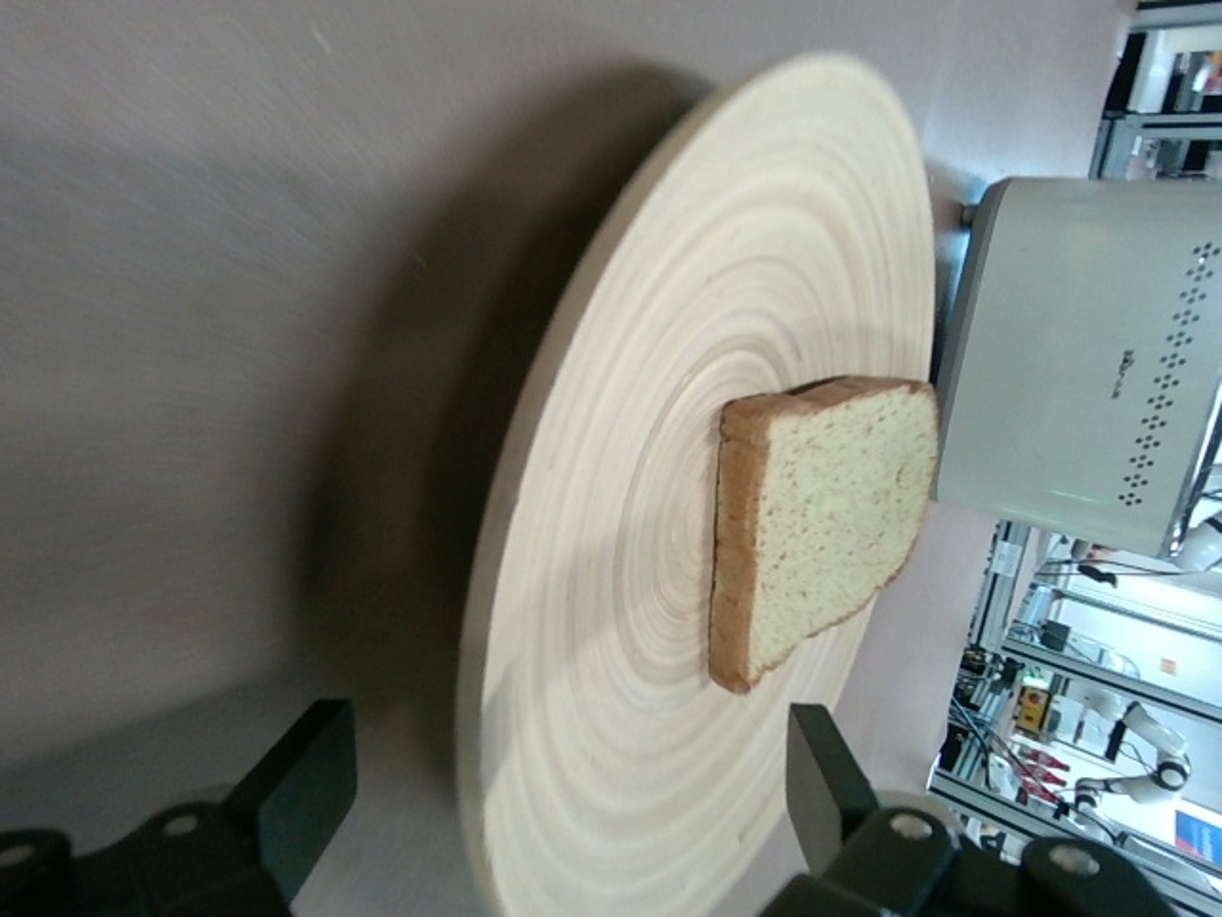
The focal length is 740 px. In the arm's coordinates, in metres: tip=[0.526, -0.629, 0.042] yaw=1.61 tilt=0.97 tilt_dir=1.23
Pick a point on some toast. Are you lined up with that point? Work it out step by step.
Toast: pixel (831, 516)
Going straight down, the gripper lands at: (513, 715)
Offset right in the picture ≈ 0.159 m
Offset up in the picture ≈ -0.009 m, after correcting for the viewing angle (in raw pixels, the point is above the landing spot)
Picture right, in the arm's axes = (cos(yaw), sin(yaw)) = (cos(1.61), sin(1.61)) = (-0.039, 0.999)
Picture up, in the arm's axes = (-sin(yaw), cos(yaw)) = (-0.999, -0.039)
Move = offset right × picture right + offset up × picture up = 0.159 × (-0.039, 0.999) + (-0.009) × (-0.999, -0.039) = (0.003, 0.159) m
Goal = tip + move = (0.526, -0.629) + (0.003, 0.159) = (0.529, -0.470) m
Distance to move = √(0.003² + 0.159²) = 0.159 m
Lined up (within 0.02 m)? 0.159 ≥ 0.02, so no
